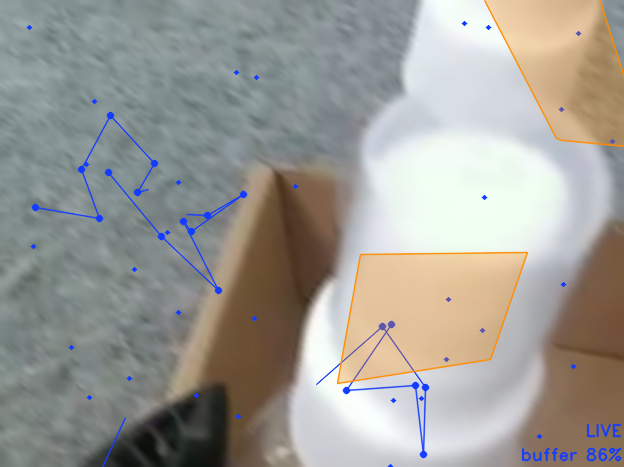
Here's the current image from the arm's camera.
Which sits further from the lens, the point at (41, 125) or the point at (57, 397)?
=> the point at (41, 125)
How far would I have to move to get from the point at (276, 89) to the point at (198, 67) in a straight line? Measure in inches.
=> 1.2 inches
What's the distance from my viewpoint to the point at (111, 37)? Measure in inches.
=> 13.0 inches
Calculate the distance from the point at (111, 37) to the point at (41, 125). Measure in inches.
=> 1.8 inches
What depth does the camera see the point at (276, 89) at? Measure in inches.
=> 12.4 inches
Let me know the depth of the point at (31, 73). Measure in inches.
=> 12.7 inches
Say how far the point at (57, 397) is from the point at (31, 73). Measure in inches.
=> 5.0 inches
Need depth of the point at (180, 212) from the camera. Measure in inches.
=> 11.3 inches
